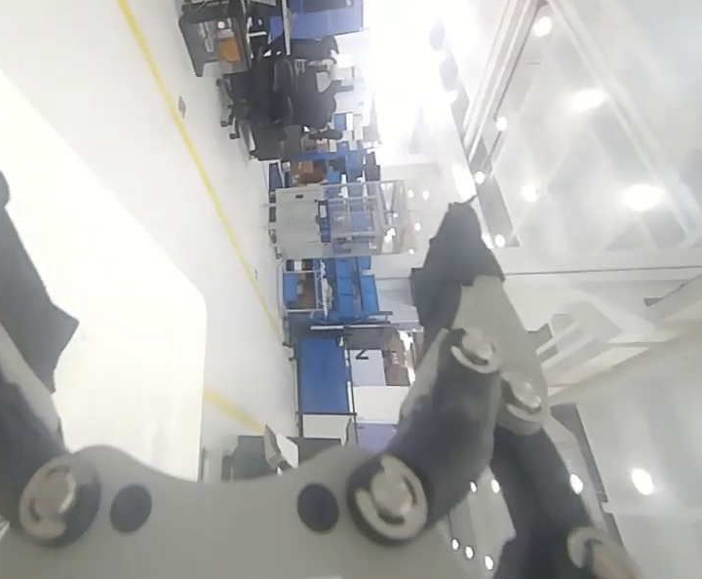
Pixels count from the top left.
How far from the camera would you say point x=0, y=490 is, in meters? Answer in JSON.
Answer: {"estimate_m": 0.061}
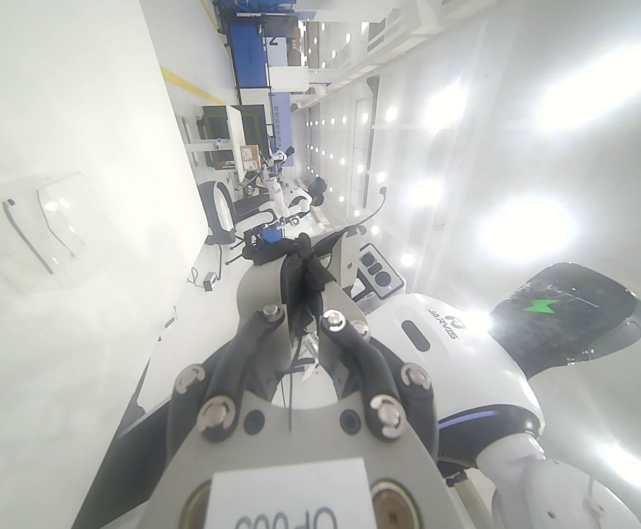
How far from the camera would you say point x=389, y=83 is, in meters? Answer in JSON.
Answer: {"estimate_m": 4.645}
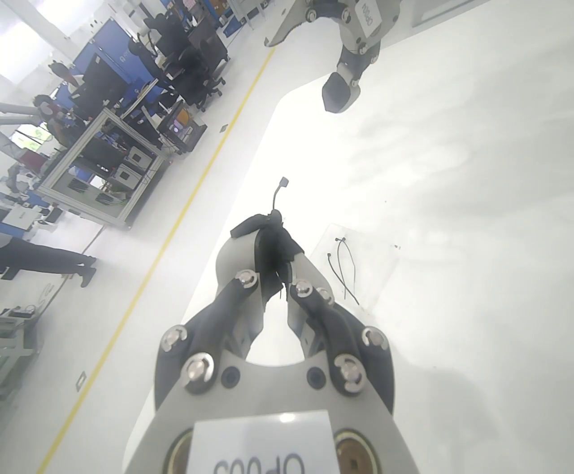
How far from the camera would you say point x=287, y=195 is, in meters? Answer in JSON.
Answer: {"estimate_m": 0.449}
